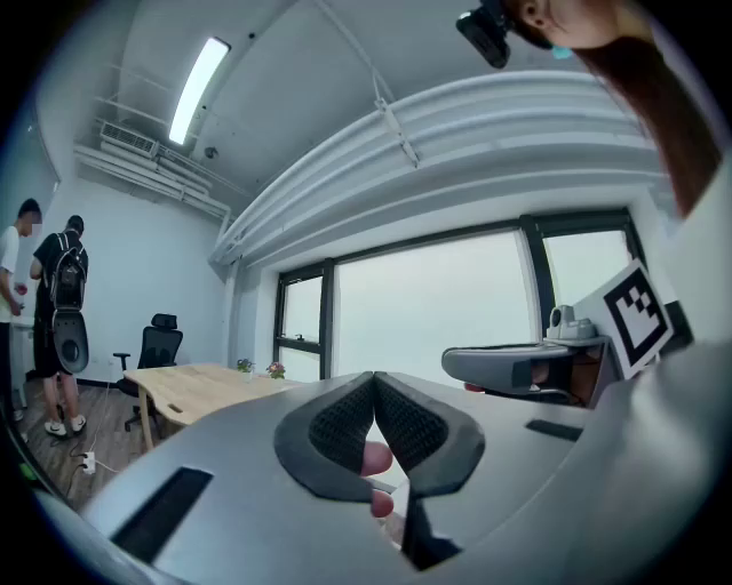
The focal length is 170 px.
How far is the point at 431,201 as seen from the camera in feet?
3.172

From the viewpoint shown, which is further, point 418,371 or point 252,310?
point 252,310

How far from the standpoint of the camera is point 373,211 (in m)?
1.194

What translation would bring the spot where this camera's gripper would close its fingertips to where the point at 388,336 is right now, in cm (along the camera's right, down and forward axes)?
(13.9, 32.8, 122.9)

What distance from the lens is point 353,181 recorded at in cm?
98.0

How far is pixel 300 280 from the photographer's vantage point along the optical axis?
6.633 ft

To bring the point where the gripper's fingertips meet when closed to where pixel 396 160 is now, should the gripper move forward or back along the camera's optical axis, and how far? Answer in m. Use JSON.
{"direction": "forward", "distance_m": 0.718}

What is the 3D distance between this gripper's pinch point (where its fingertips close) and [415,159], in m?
1.060

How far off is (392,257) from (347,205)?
56.8 cm

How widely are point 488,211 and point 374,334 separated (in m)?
1.217

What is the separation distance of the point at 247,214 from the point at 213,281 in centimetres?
197.9

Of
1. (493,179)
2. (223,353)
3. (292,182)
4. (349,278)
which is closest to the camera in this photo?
(493,179)

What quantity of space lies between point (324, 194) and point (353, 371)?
4.771ft

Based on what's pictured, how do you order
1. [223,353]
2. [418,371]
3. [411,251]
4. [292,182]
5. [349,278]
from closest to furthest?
[292,182] < [418,371] < [411,251] < [349,278] < [223,353]

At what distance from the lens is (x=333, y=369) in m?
1.565

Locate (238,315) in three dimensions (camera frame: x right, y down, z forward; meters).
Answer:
(-2.029, 0.423, 2.279)

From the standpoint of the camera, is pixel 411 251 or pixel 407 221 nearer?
pixel 407 221

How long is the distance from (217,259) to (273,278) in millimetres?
1273

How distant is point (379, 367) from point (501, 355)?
1376mm

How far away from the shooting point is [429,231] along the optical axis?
119.5cm

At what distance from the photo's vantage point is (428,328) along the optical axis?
118.2 centimetres

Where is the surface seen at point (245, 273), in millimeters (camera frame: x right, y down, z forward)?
(-1980, -239, 2399)

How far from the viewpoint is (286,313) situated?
6.991ft

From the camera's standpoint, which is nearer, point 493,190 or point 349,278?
point 493,190

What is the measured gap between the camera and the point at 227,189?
2182mm

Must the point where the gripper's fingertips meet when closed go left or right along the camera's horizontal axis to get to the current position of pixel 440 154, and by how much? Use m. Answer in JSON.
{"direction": "right", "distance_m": 0.380}

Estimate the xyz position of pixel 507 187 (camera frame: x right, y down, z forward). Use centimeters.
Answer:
(76.7, -56.4, 73.1)
